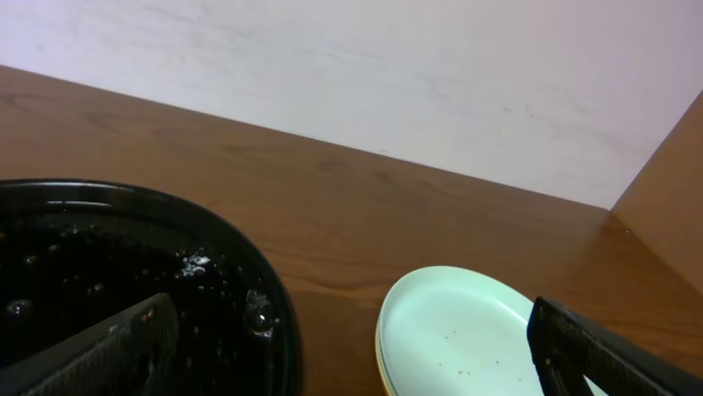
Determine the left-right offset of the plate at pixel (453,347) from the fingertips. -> 8.7 centimeters to the right
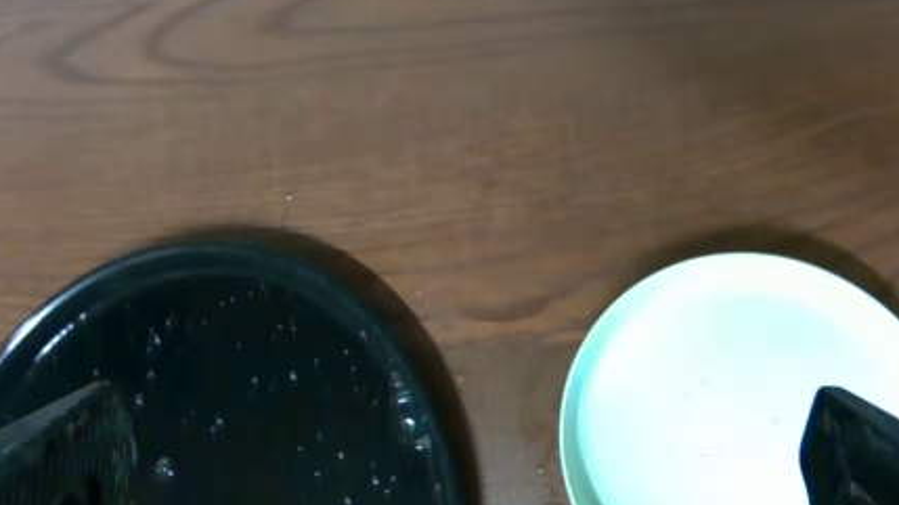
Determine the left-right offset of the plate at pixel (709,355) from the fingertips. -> 13.1 centimeters to the right
